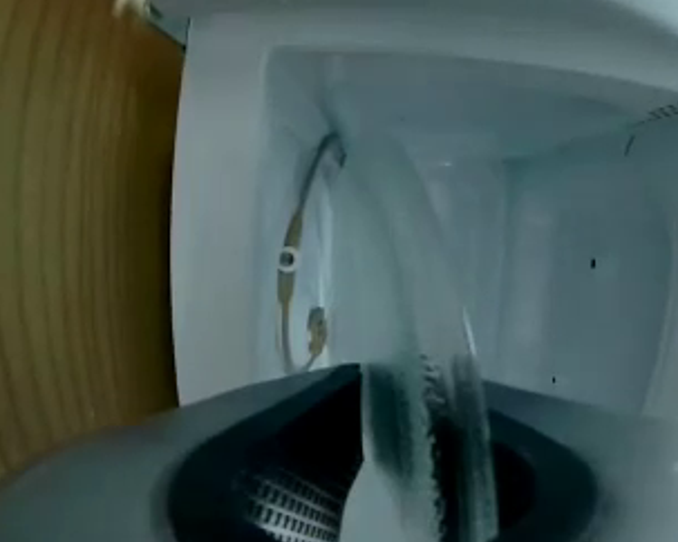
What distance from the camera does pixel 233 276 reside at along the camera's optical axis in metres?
0.105

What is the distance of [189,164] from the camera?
3.81 inches

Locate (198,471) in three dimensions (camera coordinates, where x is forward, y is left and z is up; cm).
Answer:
(5.9, 2.6, -3.8)

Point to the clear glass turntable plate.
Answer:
(401, 312)

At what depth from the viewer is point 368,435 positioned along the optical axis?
11.2 centimetres

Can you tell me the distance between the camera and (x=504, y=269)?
324 mm

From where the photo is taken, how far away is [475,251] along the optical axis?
324 mm

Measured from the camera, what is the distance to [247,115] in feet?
0.301

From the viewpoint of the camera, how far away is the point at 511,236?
312 millimetres

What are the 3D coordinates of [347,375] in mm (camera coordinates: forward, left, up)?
(106, -3, -33)

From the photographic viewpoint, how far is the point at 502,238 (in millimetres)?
316
